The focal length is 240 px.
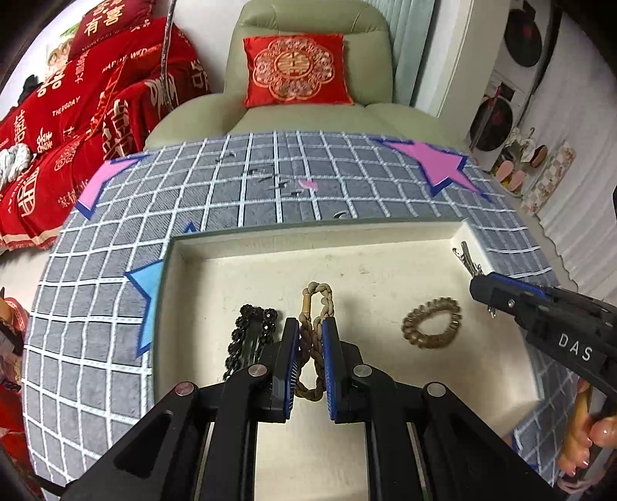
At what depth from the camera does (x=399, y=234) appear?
0.713 feet

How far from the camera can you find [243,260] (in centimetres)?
19.8

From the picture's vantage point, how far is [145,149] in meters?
0.465

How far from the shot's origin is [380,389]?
6.4cm

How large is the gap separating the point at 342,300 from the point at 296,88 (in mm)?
837

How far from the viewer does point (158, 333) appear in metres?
0.126

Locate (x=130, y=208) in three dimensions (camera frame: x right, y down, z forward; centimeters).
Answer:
(-22.5, -6.9, 22.8)

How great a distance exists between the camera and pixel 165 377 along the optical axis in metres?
0.118

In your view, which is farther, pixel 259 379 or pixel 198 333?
pixel 198 333

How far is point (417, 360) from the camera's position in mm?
160

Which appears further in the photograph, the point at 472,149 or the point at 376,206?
the point at 472,149

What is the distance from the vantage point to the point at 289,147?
31.9 cm

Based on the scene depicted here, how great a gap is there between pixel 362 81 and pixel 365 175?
84.3 cm

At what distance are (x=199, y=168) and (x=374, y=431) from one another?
0.331m

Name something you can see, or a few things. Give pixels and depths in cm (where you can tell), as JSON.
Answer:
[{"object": "black beaded hair clip", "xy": [250, 335], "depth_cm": 15.4}, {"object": "brown braided hair tie", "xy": [316, 308]}, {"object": "cream tray", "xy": [386, 235], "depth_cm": 21.4}, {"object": "brown spiral hair ring", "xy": [431, 323]}, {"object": "red cushion", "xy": [297, 69], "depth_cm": 65.8}]

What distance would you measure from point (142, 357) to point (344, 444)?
162 mm

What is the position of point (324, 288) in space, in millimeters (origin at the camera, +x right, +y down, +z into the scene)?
(8, 15, 142)

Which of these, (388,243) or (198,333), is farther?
(388,243)
